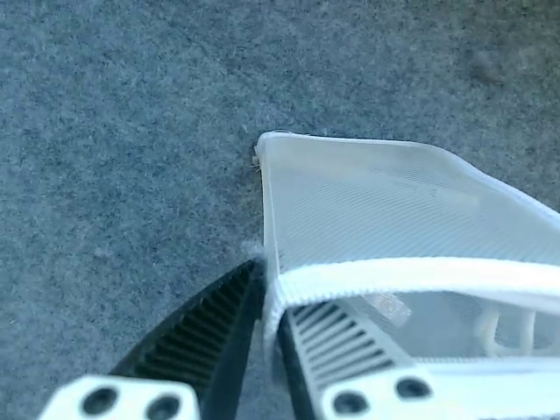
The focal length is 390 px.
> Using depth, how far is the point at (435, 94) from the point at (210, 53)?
169 millimeters
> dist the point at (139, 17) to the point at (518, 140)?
294 millimeters
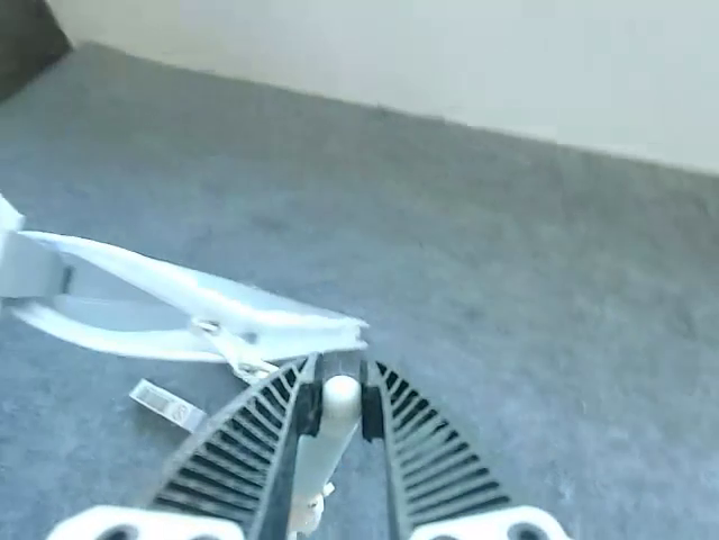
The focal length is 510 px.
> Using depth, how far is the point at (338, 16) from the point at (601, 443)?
445 millimeters
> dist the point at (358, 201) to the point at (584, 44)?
234 millimeters
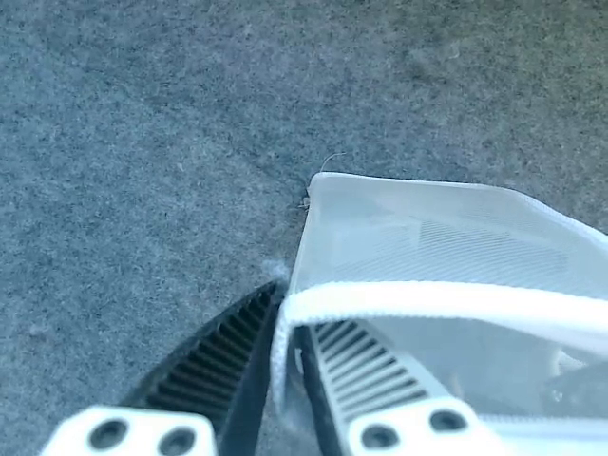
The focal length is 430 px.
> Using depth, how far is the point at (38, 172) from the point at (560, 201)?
353 millimeters
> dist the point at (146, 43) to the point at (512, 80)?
258 millimeters
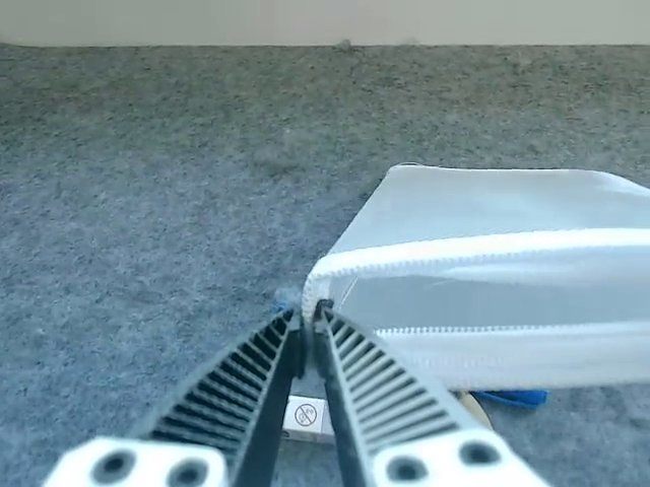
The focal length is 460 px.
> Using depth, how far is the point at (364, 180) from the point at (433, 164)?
53 millimeters
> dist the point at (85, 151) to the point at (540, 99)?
369 millimeters
